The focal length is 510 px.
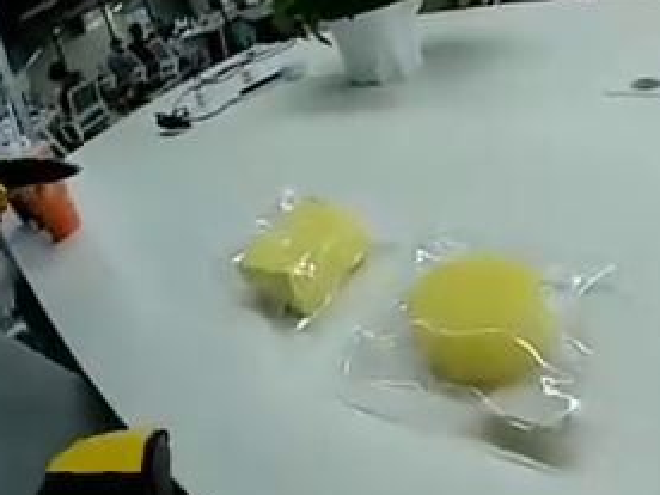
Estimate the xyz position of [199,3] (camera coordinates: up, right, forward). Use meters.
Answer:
(2.959, -1.808, 5.716)

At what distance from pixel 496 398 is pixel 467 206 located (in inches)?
8.02

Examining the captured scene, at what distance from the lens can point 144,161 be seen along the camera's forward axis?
100.0cm

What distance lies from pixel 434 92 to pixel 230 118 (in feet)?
1.596

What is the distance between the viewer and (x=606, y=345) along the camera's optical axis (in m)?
0.245

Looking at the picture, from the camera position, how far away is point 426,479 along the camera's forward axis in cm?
22.9

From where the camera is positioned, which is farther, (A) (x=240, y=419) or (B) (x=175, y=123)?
(B) (x=175, y=123)

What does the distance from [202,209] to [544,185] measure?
16.77 inches

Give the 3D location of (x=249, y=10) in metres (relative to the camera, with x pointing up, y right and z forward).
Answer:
(2.603, -1.033, 5.236)

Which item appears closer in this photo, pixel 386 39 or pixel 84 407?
pixel 84 407

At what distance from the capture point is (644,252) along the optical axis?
28.6 centimetres

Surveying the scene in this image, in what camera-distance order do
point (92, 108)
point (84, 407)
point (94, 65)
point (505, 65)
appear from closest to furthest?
1. point (84, 407)
2. point (505, 65)
3. point (92, 108)
4. point (94, 65)

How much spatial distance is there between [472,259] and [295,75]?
0.940m

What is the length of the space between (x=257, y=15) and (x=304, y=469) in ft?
18.721

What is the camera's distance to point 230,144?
84.4 cm

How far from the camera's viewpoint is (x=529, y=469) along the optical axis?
0.209m

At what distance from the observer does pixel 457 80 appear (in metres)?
0.708

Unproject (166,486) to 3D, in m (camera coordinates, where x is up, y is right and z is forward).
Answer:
(-0.052, -0.040, 0.100)

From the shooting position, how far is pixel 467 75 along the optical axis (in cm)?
71.7

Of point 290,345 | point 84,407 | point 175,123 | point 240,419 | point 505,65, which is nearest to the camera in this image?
point 240,419

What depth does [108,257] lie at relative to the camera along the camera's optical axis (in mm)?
642

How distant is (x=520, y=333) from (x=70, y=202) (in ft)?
2.632
